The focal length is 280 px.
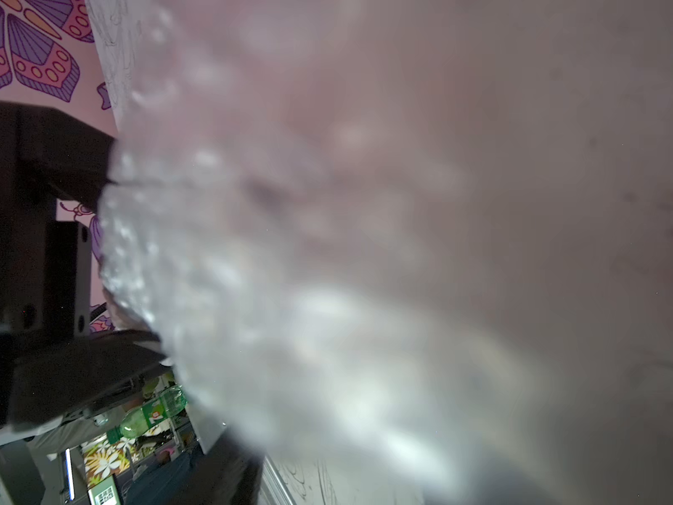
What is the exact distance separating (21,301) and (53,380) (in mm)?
28

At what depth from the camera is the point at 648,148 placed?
0.142ft

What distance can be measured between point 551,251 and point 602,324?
0.015 meters

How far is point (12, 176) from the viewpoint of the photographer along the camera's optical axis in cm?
9.4

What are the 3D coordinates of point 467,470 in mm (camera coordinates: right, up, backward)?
(39, -60, -84)

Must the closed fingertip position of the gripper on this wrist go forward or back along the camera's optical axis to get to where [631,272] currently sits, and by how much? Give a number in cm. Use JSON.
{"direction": "back", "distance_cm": 4.7}

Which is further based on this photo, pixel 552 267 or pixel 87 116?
pixel 87 116

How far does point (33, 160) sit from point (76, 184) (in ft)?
0.043

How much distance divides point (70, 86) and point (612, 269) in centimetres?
67.3

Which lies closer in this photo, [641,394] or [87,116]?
[641,394]

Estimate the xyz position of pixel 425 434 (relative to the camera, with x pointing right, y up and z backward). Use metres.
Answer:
(0.024, -0.046, -0.076)

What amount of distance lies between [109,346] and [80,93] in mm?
569

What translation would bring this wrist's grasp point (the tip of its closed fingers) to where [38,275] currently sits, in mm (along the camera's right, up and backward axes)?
(-110, 41, -8)

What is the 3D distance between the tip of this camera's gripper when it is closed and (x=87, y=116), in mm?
631

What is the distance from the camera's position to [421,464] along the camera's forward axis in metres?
0.084

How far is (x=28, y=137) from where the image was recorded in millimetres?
98

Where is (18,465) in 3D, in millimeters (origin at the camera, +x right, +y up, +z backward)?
(-831, -519, -764)

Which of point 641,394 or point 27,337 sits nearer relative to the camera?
point 641,394

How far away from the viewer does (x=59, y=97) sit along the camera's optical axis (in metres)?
0.454

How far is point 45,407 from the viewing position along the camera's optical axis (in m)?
0.086

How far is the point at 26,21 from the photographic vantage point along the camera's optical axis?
1.329 ft

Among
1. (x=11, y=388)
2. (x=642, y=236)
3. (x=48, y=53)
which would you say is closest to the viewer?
(x=642, y=236)

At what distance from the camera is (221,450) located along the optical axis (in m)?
0.072

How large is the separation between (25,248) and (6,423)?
1.99 inches

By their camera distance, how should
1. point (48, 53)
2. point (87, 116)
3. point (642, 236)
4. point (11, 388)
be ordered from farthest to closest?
point (87, 116) > point (48, 53) > point (11, 388) > point (642, 236)

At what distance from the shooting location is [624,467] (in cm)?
5.7

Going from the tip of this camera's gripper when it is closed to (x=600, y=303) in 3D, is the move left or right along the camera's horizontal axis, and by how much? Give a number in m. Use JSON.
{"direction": "right", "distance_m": 0.048}
